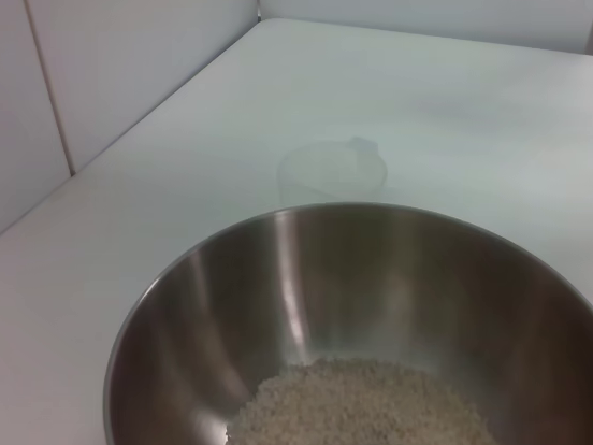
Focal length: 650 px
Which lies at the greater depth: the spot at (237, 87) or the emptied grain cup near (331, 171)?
spot at (237, 87)

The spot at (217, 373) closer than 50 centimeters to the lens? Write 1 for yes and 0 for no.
1

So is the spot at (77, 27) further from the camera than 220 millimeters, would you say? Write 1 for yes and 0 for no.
1

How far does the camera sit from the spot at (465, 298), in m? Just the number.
0.371

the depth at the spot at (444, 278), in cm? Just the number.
37.7

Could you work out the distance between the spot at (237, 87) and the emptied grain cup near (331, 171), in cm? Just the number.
18.8

